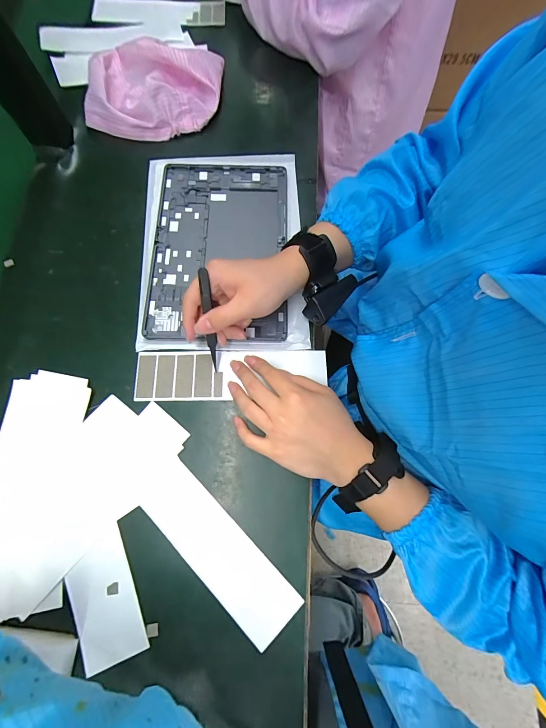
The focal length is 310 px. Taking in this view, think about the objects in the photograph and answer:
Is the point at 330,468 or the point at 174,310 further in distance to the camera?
the point at 174,310

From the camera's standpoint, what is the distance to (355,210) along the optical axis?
0.334m

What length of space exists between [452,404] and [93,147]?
562mm

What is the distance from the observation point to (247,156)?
1.414 ft

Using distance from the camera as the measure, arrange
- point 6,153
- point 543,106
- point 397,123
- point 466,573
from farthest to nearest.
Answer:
point 397,123 → point 6,153 → point 466,573 → point 543,106

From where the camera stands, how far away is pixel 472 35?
2.791 ft

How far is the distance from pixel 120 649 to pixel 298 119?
749 millimetres

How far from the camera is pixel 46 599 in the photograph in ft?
0.954

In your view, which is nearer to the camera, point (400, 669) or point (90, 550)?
point (90, 550)

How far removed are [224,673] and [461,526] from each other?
0.249 m

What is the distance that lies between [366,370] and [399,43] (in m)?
0.533

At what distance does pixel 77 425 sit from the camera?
0.334 meters

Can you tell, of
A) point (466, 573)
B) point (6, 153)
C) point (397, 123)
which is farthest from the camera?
point (397, 123)

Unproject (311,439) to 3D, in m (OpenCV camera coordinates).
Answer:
(0.037, 0.072, 0.298)

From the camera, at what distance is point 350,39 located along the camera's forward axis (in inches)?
17.18

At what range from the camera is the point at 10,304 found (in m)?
0.380

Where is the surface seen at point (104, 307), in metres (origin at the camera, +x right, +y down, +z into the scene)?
(-0.208, -0.070, 0.384)

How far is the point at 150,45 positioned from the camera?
0.453 m

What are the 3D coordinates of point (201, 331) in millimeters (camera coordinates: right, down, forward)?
(-73, -33, 315)

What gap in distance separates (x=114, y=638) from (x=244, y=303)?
0.335m

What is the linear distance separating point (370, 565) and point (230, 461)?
0.857 metres

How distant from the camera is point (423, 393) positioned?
0.273m

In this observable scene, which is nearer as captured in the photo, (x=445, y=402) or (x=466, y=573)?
(x=445, y=402)
